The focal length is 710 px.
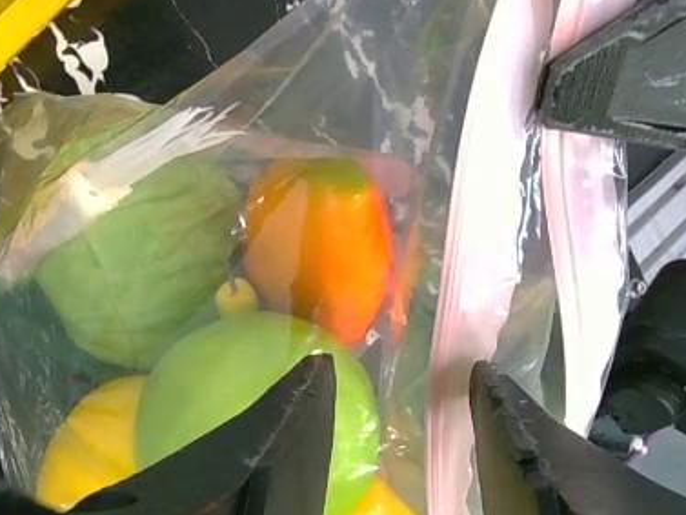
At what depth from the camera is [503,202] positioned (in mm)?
131

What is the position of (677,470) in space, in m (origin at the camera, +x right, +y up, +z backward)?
(0.257, -0.164, -0.515)

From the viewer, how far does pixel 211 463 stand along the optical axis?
3.55 inches

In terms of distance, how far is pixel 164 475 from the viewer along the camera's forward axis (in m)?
0.085

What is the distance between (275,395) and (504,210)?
0.054 metres

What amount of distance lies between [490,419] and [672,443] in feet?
1.541

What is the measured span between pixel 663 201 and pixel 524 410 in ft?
1.582

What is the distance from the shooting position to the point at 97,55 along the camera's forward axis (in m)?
0.349

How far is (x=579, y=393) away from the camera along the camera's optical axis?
0.137 metres

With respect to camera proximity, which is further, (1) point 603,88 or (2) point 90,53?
(2) point 90,53

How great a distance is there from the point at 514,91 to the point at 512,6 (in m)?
0.014

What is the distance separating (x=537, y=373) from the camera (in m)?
0.140

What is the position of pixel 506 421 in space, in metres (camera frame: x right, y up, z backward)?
(0.025, -0.025, -0.106)

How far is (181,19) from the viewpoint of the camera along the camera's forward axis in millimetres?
369

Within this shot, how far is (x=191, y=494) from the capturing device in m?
0.079

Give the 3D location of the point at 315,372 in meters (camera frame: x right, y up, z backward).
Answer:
(-0.005, -0.022, -0.134)

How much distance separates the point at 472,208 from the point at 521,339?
1.17 inches

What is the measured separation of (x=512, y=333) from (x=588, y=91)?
49mm

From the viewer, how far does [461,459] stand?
0.153m
